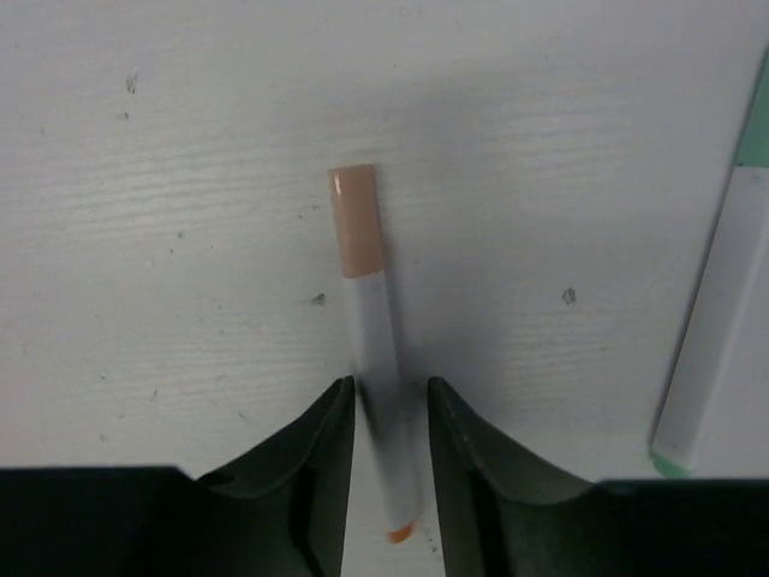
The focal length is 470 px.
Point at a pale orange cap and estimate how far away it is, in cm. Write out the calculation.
Pixel: (353, 183)
Opposite edges: (350, 167), (364, 274)
Apparent span = sqrt((364 - 350)^2 + (274 - 167)^2) = 108 px
Physical span: about 3.0 cm
Depth = focal length * physical span / apparent span = 470 * 3.0 / 108 = 13.1 cm
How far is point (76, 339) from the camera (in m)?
0.158
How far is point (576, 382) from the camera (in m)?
0.145
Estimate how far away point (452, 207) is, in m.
0.134
